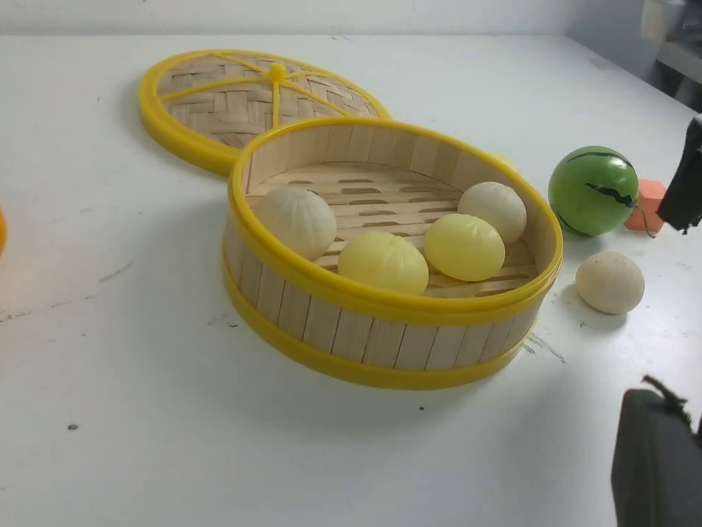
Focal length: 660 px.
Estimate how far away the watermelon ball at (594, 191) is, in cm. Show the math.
Real size ≈ 7.6 cm
Edge pixels: (571, 151), (616, 228)
Size in the image = √((616 - 571)² + (228 - 151)²) = 89 px
Depth = focal length · real size / size in the image = 660 · 7.6 / 89 = 56.4 cm
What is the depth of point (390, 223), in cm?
47.6
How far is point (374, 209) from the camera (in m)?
0.49
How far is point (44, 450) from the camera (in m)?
0.30
